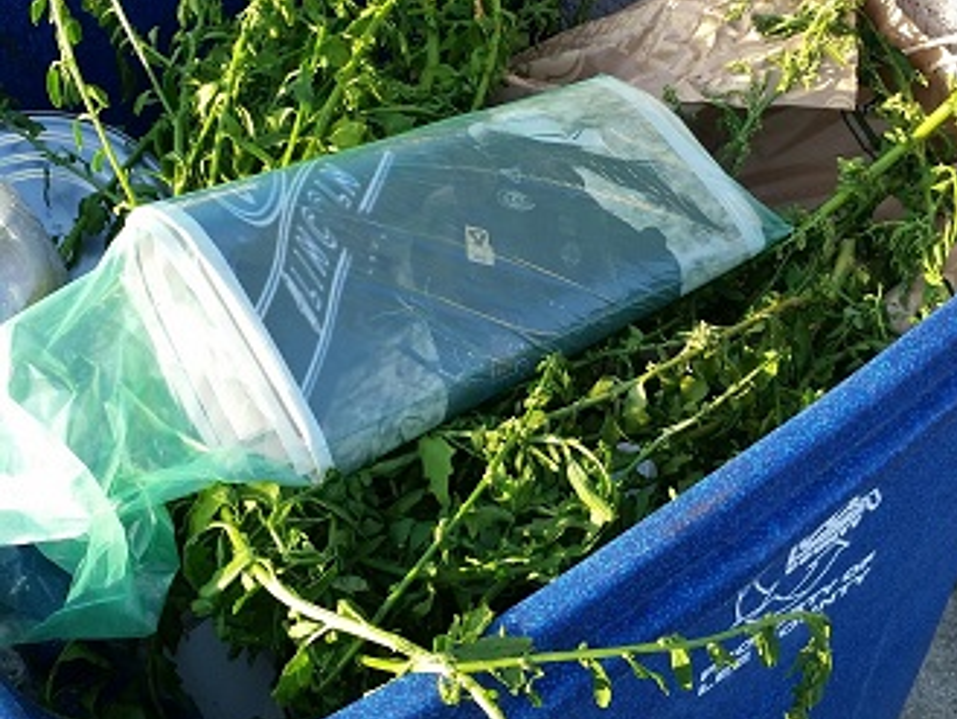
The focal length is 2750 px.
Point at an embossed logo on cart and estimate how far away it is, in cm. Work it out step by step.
Pixel: (804, 580)
Endpoints: (699, 691), (882, 496)
Apparent size = √((882 - 699)² + (691 - 496)²) = 267 px
Actual size ≈ 15.9 cm
Depth = focal length · actual size / apparent size = 2750 · 15.9 / 267 = 163.8 cm
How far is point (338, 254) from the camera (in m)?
1.66
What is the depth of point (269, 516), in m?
1.56
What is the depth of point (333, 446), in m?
1.60
